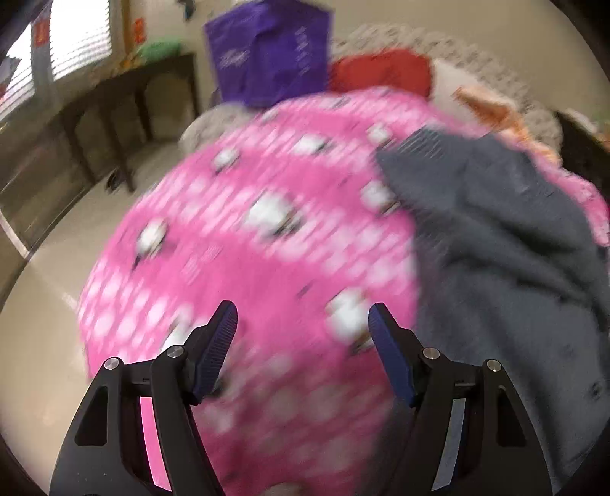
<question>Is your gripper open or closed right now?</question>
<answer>It's open.</answer>
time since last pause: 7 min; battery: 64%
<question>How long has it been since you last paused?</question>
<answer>It has been 7 minutes since my last pause.</answer>
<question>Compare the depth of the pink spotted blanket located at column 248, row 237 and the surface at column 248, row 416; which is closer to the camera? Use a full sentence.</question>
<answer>Of the pink spotted blanket located at column 248, row 237 and the surface at column 248, row 416, nearest the camera position is the surface at column 248, row 416.</answer>
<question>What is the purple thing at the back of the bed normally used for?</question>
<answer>Carrying things.</answer>
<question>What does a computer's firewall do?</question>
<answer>It monitors network traffic and blocks connections that aren't allowed.</answer>
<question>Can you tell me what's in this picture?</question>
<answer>My two gripper fingers are in front of a bed with a pink patterned cover, with dark grey fabric lying on the right side and a purple bag at the back.</answer>
